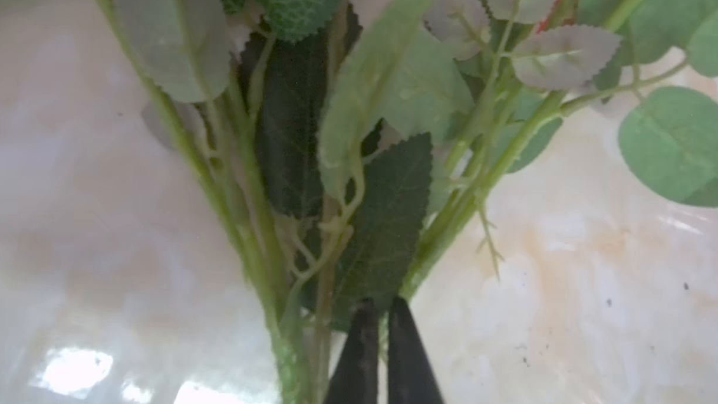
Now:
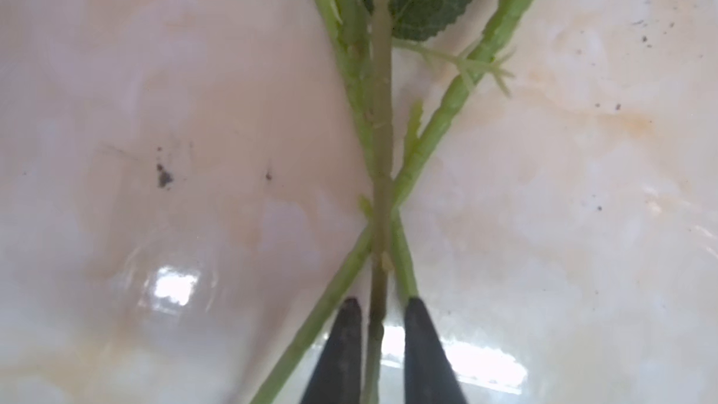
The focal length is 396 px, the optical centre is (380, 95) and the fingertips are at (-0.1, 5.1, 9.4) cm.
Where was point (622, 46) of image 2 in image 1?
[506, 366]
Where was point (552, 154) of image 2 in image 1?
out of view
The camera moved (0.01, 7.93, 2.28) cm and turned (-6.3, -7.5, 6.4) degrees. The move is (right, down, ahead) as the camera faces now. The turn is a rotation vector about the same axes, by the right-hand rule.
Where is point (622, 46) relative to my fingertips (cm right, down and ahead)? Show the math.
Same point in image 1: (506, 366)
Lens distortion: small, but non-square pixels can throw off triangulation
Estimated depth ≈ 11.4 cm
Right of the camera = (x - centre x) × depth / focal length = (622 - 380) × 11.4 / 396 = 7.0 cm
Down from the camera = (y - centre y) × depth / focal length = (46 - 95) × 11.4 / 396 = -1.4 cm
Offset = (right, down, depth) - fingertips = (7.0, -1.4, 11.4) - (-0.1, 5.1, 9.4) = (7.1, -6.5, 2.0) cm
Between the fingers? no
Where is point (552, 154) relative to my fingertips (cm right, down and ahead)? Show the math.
Same point in image 1: out of view, so can't triangulate
Estimated depth ≈ 11.4 cm
Right of the camera = (x - centre x) × depth / focal length = (552 - 380) × 11.4 / 396 = 5.0 cm
Down from the camera = (y - centre y) × depth / focal length = (154 - 95) × 11.4 / 396 = 1.7 cm
Offset = (right, down, depth) - fingertips = (5.0, 1.7, 11.4) - (-0.1, 5.1, 9.4) = (5.1, -3.4, 2.0) cm
Between the fingers? no
